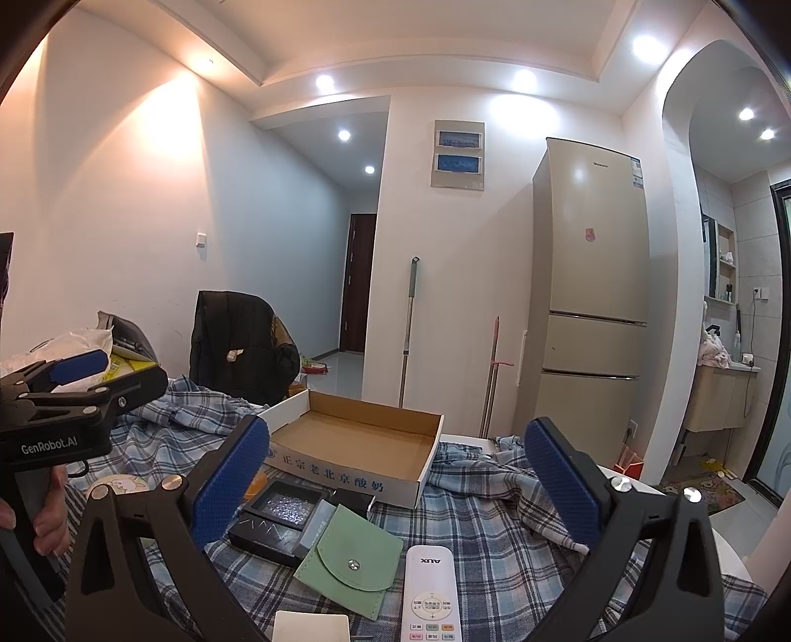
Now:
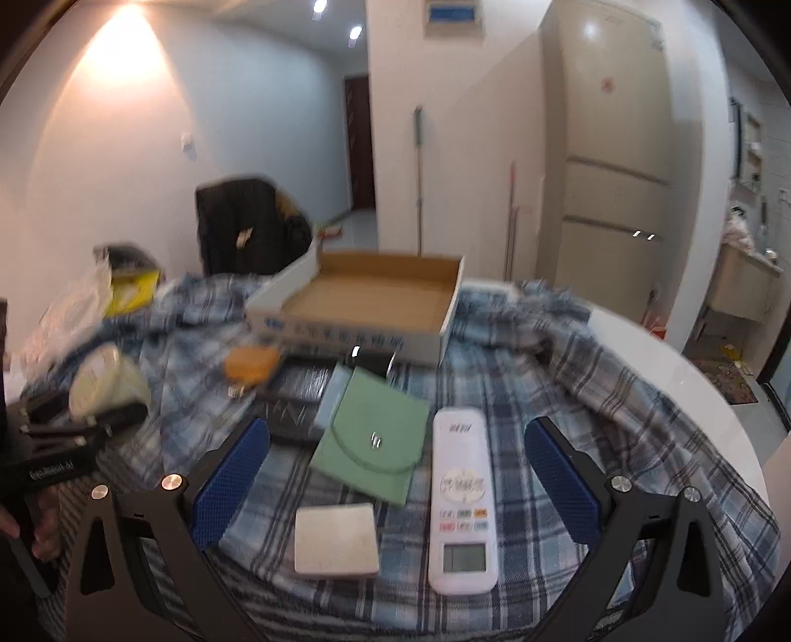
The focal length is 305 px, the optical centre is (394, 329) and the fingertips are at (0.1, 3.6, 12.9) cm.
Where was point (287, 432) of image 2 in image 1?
[271, 546]
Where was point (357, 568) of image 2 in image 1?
out of view
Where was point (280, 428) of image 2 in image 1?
[264, 540]
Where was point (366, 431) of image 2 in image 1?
[345, 556]
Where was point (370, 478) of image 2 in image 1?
[345, 594]
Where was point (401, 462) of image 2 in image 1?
[375, 585]
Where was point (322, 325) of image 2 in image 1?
[309, 460]
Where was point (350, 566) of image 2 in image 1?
out of view
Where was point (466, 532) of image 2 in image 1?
[434, 640]
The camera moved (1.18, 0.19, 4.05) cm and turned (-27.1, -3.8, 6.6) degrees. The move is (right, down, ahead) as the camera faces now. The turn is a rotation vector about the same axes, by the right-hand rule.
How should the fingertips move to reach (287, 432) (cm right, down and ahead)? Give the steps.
In image 1: (271, 546)
Lens distortion: too large to triangulate
Depth by eye ≈ 21.5 cm
Right of the camera ≈ -8.2 cm
Down from the camera ≈ 7.9 cm
From the fingertips = (right, down, depth) - fingertips = (-8.2, 7.9, 21.5) - (0.1, 3.6, 12.9) = (-8.3, 4.3, 8.6) cm
Is that point where the fingertips would close? no
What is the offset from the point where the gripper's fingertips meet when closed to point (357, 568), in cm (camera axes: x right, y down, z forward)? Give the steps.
In image 1: out of view, so can't triangulate
Depth by eye ≈ 12.7 cm
Right of the camera ≈ -2.0 cm
Down from the camera ≈ 13.0 cm
From the fingertips = (right, down, depth) - fingertips = (-2.0, 13.0, 12.7) - (0.1, 3.6, 12.9) = (-2.1, 9.4, -0.2) cm
Is that point where the fingertips would close? no
